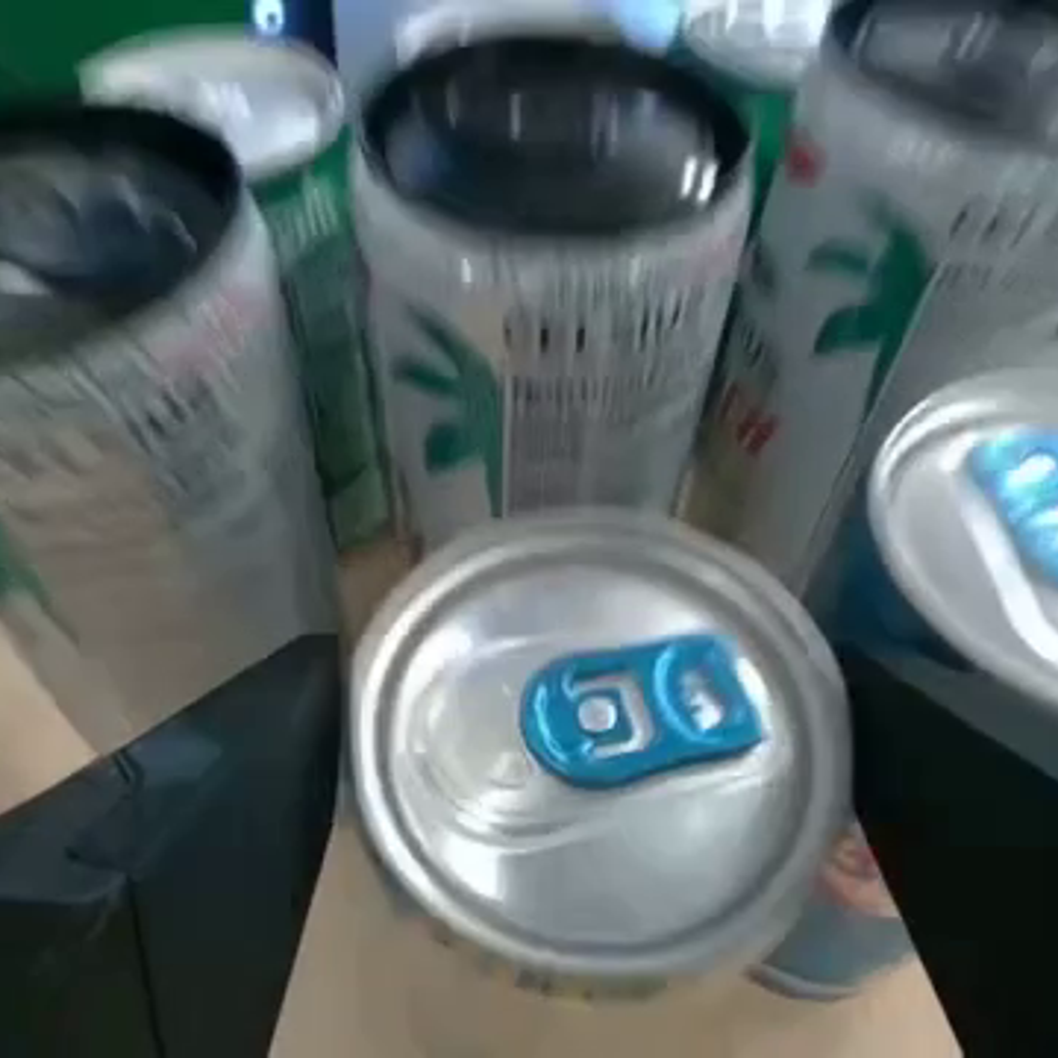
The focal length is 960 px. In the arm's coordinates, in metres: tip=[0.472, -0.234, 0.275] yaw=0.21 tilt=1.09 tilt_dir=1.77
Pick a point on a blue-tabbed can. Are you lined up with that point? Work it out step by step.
Blue-tabbed can: at (598, 733)
Going straight down, the gripper lands at: (613, 694)
Error right in the image ≈ -0.004 m
Error up in the image ≈ -0.013 m
Image right, in the arm's axes = (cos(yaw), sin(yaw)) = (cos(0.21), sin(0.21)) = (0.978, 0.208)
Image up, in the arm's axes = (-sin(yaw), cos(yaw)) = (-0.208, 0.978)
Move = error right × image right + error up × image up = -0.004 × (0.978, 0.208) + (-0.013) × (-0.208, 0.978) = (-0.001, -0.014) m
Target = tip + move = (0.472, -0.234) + (-0.001, -0.014) = (0.471, -0.248) m
Distance to move = √((-0.001)² + (-0.014)²) = 0.014 m
Lined up (within 0.02 m)? 0.014 < 0.02, so yes
